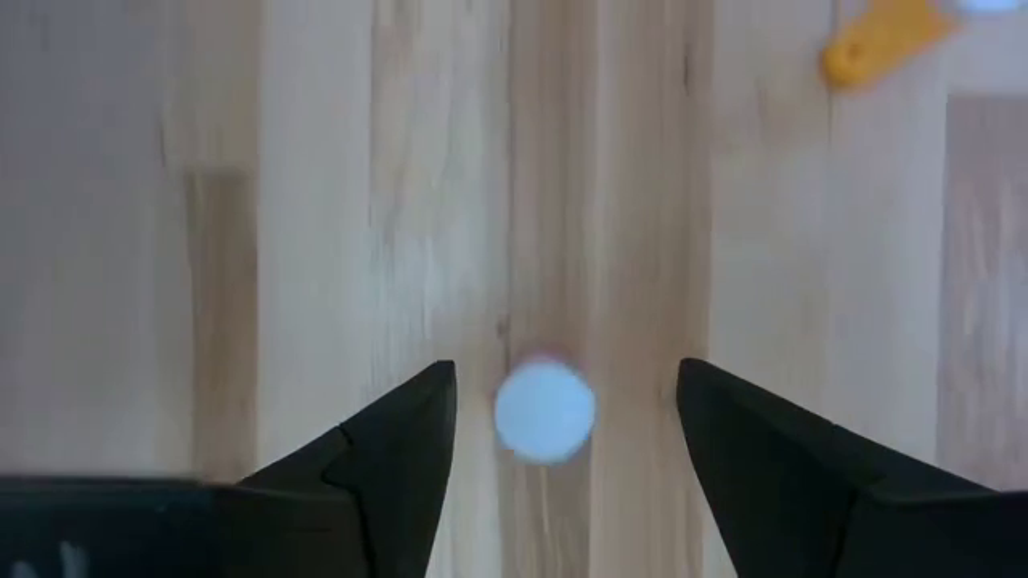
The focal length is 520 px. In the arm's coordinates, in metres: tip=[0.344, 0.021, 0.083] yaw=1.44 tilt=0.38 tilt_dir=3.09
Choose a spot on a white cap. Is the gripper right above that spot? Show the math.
White cap: pixel (543, 408)
Where the gripper would land: (561, 368)
Gap right in the image ~ -0.005 m
Gap up in the image ~ -0.011 m
Image right, in the arm's axes = (cos(yaw), sin(yaw)) = (cos(1.44), sin(1.44)) = (0.130, 0.991)
Image up, in the arm's axes = (-sin(yaw), cos(yaw)) = (-0.991, 0.130)
Move = gap right * image right + gap up * image up = -0.005 * (0.130, 0.991) + (-0.011) * (-0.991, 0.130) = (0.010, -0.006) m
Target = tip + move = (0.344, 0.021) + (0.010, -0.006) = (0.354, 0.015) m
Distance to move = sqrt(0.010**2 + (-0.006)**2) = 0.012 m
Lined up (within 0.02 m)? 0.012 < 0.02, so yes
